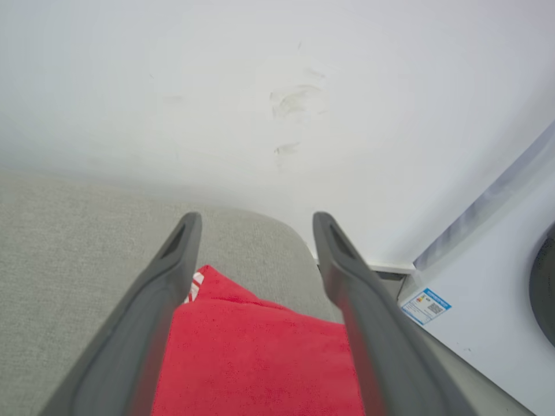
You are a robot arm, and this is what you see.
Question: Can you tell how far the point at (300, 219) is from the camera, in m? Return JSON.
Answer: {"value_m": 0.670}

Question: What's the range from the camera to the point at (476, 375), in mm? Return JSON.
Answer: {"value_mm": 762}

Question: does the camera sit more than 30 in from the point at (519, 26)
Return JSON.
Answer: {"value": false}

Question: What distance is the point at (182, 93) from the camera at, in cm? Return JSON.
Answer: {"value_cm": 44.7}

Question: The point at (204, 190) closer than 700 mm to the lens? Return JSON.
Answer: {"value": true}

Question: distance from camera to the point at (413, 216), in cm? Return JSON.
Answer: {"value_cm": 73.4}

